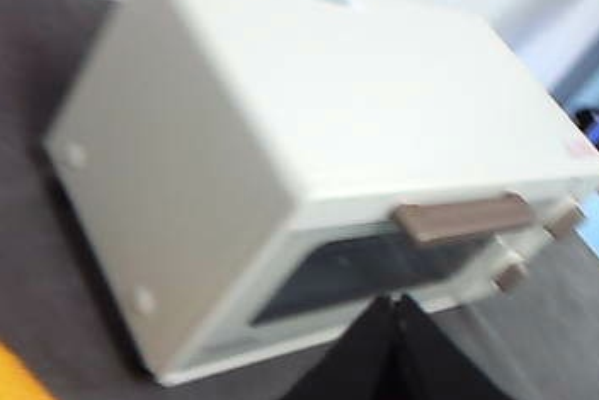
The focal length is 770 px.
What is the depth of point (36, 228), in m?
0.528
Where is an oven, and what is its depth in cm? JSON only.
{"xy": [296, 182], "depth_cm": 38.7}
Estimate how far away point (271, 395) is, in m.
0.539
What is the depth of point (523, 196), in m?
0.563
